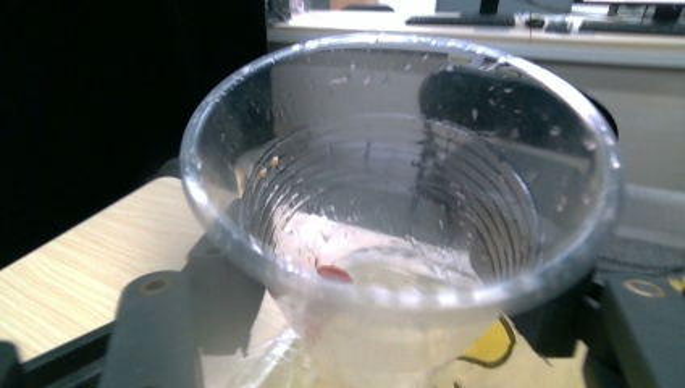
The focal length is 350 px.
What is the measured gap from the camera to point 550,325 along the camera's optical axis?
0.074 meters

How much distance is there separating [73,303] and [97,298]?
2.5 centimetres

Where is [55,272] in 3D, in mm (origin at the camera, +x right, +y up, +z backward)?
(-362, -100, -441)

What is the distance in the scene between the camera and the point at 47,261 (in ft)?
1.501

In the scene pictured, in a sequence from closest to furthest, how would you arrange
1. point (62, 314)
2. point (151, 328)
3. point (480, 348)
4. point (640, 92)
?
1. point (151, 328)
2. point (480, 348)
3. point (62, 314)
4. point (640, 92)

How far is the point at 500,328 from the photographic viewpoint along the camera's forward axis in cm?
20.6

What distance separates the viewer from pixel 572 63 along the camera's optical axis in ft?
3.872

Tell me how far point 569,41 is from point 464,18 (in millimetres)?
473

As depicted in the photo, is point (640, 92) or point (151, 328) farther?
point (640, 92)

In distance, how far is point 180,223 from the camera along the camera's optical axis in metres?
0.518

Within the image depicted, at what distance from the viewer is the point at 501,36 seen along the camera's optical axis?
1.245 m

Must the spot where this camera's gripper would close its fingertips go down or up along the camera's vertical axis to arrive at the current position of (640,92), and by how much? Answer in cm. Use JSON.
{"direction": "up", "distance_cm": 34.3}

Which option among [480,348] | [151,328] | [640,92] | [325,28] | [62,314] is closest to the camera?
[151,328]

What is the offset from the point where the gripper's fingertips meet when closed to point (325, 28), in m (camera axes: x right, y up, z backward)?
(-0.080, 0.721, -1.402)

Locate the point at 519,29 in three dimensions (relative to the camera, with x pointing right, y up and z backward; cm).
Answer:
(66.4, 61.3, -130.5)

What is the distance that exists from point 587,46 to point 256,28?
43.78 inches

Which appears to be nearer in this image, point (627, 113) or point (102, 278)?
point (102, 278)

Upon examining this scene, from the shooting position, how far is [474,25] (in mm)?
1398

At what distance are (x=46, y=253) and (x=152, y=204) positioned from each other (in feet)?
0.480

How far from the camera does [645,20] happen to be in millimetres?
1272

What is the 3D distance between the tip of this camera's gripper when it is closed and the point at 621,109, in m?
1.489

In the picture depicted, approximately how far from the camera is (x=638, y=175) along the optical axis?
132.2 cm

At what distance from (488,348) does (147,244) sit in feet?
1.462

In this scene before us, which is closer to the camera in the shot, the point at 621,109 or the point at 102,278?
the point at 102,278

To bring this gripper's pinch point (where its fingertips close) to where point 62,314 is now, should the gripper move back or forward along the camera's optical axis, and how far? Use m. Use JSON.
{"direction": "forward", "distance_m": 0.275}

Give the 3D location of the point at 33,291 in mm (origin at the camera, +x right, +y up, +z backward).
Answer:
(-368, -117, -416)

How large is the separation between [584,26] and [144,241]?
1.521m
